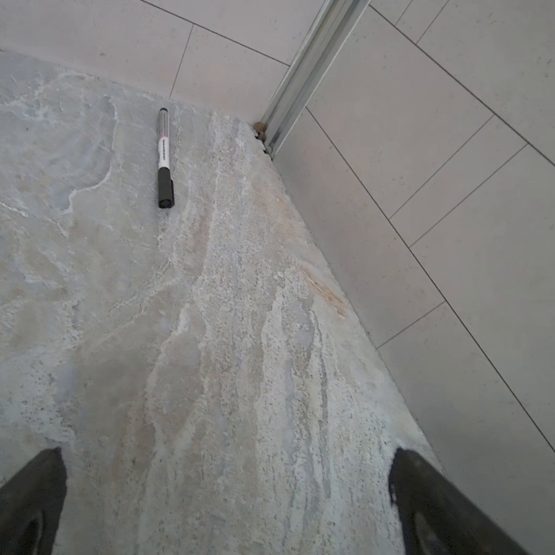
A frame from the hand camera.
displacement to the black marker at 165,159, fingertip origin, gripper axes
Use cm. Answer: left by 6.6 cm, then up by 1.4 cm, then forward by 26.8 cm
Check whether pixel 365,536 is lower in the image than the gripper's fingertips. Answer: yes
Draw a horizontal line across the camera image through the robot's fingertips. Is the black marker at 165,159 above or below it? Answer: above
